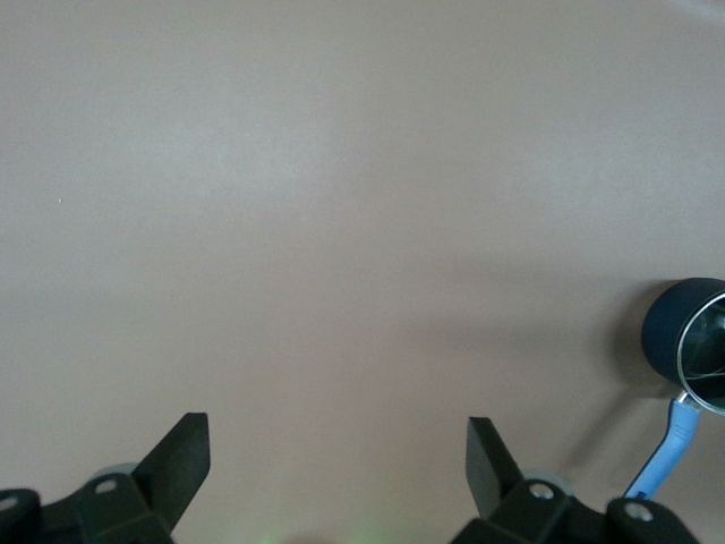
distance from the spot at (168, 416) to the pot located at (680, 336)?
28.4 inches
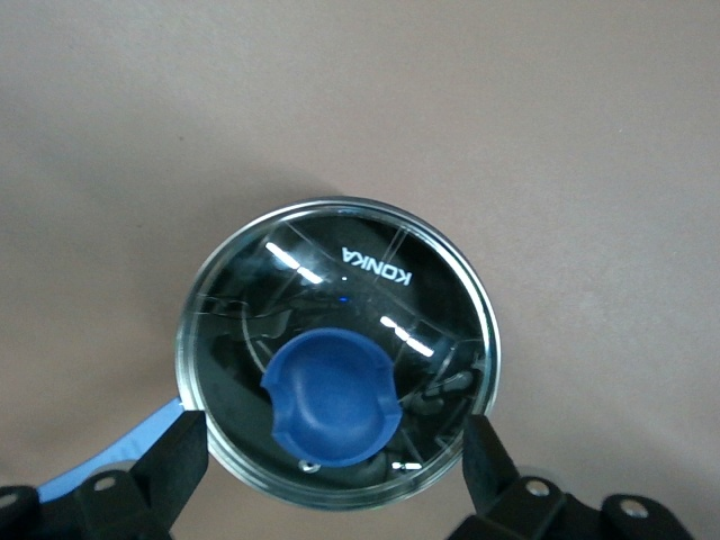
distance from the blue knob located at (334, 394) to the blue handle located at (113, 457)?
5.6 inches
